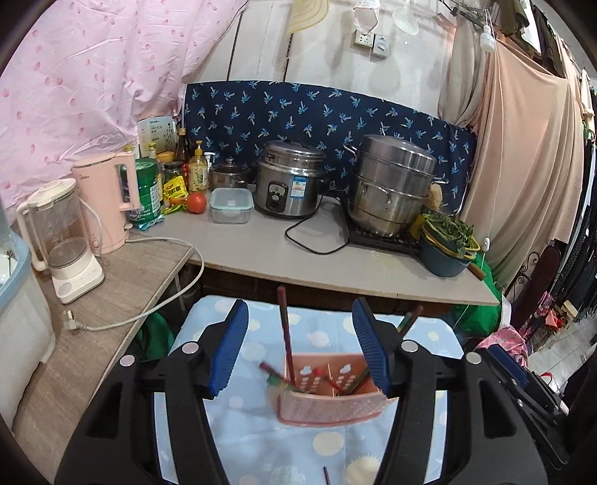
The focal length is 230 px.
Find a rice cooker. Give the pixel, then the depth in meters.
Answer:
[289, 183], 0.755 meters

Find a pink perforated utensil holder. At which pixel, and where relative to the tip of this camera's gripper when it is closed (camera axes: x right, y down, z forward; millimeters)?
[328, 403], offset (36, 162, 97)

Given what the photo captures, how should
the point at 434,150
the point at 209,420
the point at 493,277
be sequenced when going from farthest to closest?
the point at 493,277 → the point at 434,150 → the point at 209,420

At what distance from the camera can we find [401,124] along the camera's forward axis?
2.849 feet

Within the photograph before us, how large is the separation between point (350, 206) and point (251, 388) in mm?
664

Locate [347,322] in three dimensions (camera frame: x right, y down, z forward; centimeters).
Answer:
(11.3, 19.0, 51.0)

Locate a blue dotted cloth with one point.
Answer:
(258, 444)

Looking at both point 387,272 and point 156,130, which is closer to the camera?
point 387,272

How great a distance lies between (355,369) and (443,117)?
123.3 centimetres

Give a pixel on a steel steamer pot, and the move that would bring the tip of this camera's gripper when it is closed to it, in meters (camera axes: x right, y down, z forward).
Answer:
[392,187], offset (0.290, -0.206, 0.528)

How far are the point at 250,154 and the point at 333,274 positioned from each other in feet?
2.38

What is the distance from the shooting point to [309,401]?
0.23 m

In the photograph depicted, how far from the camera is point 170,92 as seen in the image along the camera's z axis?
0.72 m

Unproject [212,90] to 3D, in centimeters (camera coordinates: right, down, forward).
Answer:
(-40.2, -70.6, 83.9)

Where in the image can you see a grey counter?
(299, 261)

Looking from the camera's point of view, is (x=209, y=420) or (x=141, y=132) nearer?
(x=209, y=420)

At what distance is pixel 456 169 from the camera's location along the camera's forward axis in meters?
0.86

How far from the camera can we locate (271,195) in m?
0.78

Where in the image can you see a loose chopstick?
(327, 476)

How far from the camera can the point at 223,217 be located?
723 millimetres

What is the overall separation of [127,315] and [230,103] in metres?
0.95

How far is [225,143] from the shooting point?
100.3cm

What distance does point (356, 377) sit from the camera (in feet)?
1.00
